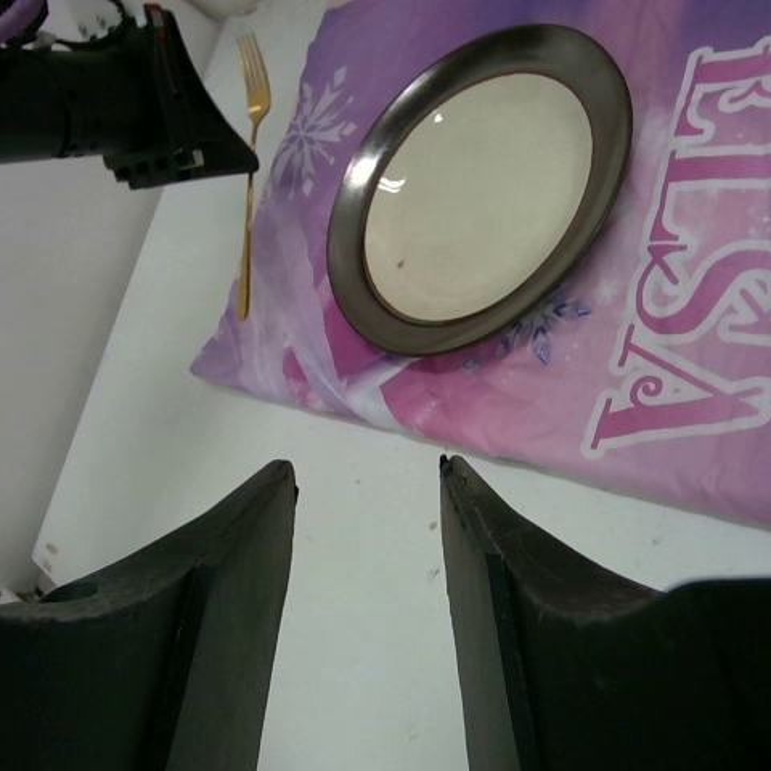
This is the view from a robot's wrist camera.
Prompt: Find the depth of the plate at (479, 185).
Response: ~0.412 meters.

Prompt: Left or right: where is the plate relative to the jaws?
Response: Right.

